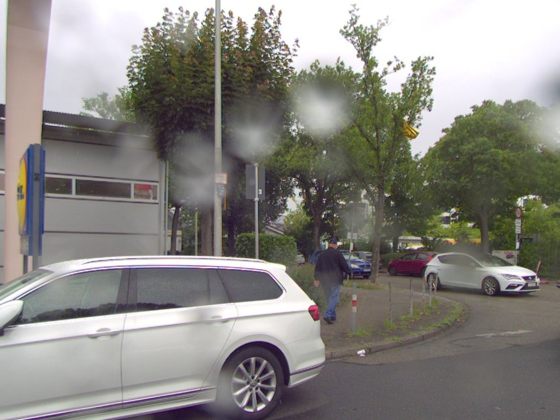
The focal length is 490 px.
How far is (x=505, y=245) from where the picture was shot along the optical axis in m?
29.4

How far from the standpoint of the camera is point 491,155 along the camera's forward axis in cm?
2252

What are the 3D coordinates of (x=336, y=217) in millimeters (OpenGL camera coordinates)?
(5256, -785, -47102)

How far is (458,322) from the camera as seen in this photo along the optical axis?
10.2 meters

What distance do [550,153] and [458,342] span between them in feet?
60.8

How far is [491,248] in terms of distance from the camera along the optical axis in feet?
97.5

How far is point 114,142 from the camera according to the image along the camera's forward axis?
15.5m

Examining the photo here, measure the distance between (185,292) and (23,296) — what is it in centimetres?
132

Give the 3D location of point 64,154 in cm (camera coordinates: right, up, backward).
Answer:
(-664, 165, -1468)

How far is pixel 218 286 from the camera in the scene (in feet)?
14.1

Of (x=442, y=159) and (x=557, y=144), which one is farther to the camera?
(x=557, y=144)

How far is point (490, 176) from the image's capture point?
23795mm

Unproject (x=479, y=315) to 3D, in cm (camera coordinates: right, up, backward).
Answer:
(443, -227, -1107)

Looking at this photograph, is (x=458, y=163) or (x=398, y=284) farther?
(x=458, y=163)

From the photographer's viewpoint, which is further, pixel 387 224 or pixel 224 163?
pixel 387 224

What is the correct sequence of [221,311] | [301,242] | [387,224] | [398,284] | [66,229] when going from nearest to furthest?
[221,311], [66,229], [398,284], [387,224], [301,242]

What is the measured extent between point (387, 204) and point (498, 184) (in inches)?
576

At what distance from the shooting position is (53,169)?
47.4 ft

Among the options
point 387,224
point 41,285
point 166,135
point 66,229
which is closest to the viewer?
point 41,285

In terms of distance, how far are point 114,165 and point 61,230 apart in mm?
2591

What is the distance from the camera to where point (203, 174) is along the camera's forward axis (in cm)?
1066

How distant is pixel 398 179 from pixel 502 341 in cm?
2853

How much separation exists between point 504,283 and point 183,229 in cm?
5134
